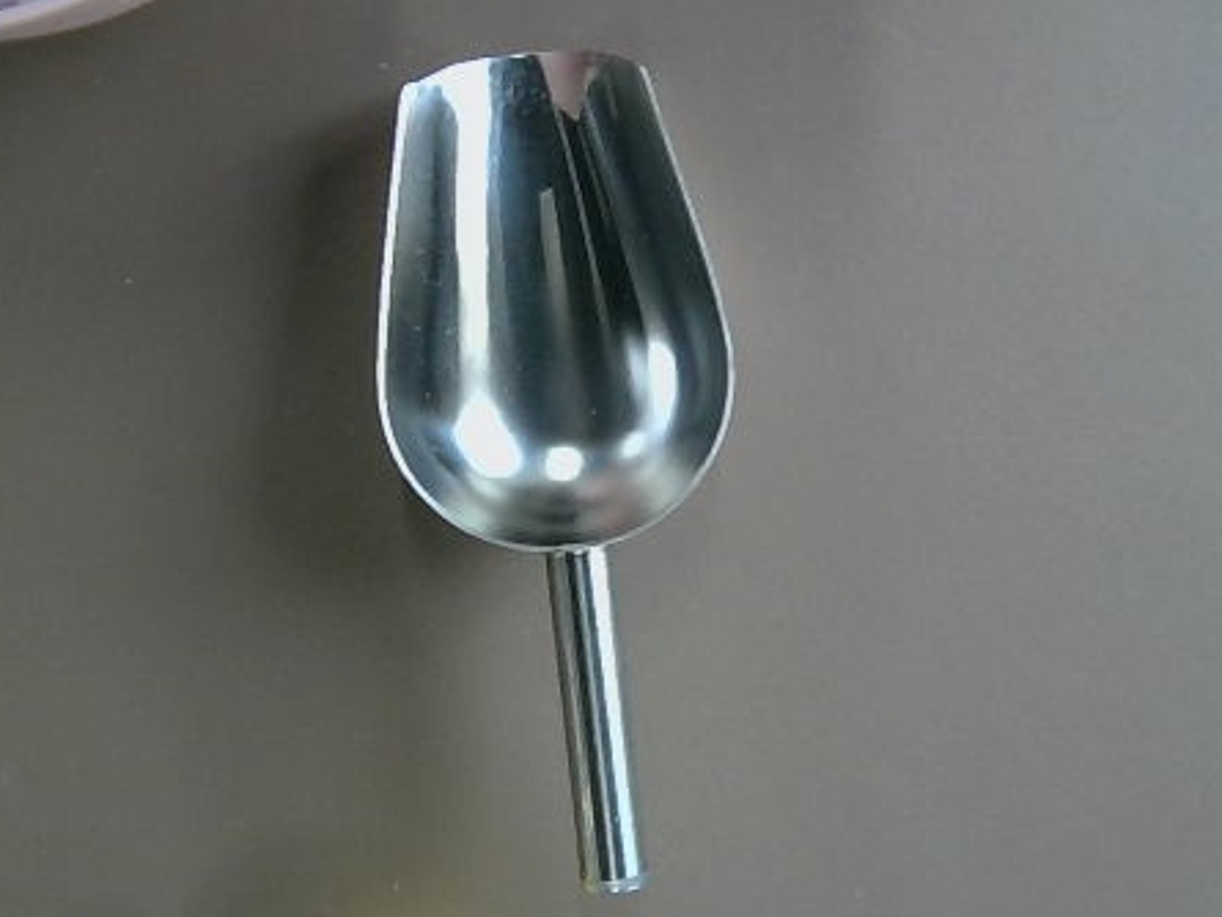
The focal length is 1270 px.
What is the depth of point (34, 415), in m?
0.384
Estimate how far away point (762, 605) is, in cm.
39.9
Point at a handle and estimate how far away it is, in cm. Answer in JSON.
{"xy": [591, 674], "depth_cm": 34.7}
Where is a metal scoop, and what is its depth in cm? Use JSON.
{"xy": [553, 330], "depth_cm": 36.6}
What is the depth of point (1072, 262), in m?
0.391
